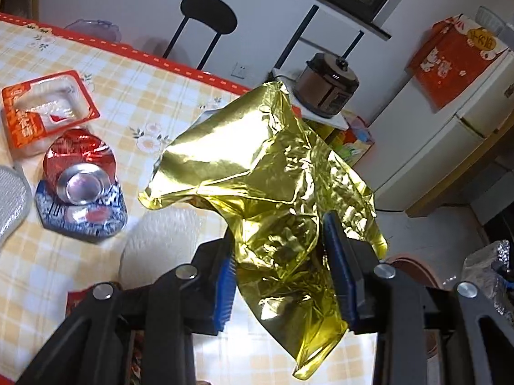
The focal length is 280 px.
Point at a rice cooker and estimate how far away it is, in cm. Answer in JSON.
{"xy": [328, 82], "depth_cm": 127.2}
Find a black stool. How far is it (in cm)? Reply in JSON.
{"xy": [209, 10], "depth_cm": 92.9}
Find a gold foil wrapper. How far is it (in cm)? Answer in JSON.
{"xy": [252, 164], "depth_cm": 11.7}
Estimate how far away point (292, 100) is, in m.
1.378
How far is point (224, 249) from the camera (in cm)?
9.0
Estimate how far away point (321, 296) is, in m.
0.110
